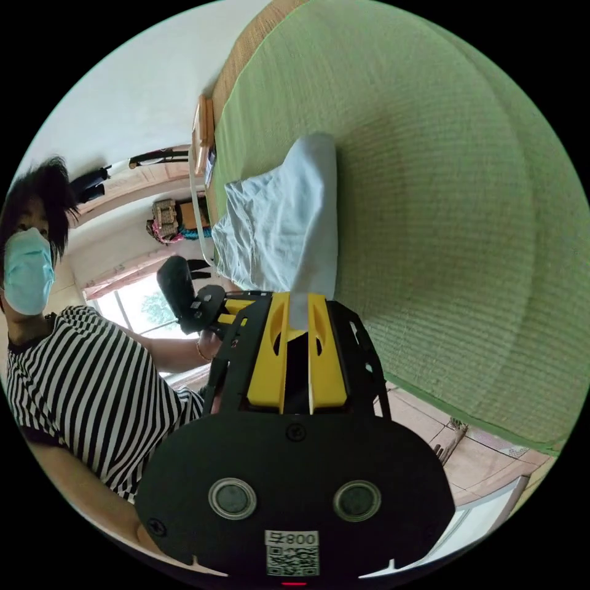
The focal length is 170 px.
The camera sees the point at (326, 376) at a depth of 7 cm.
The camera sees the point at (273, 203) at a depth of 27 cm.
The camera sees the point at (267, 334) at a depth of 9 cm.
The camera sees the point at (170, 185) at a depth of 144 cm.
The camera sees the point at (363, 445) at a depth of 4 cm.
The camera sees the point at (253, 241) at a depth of 39 cm.
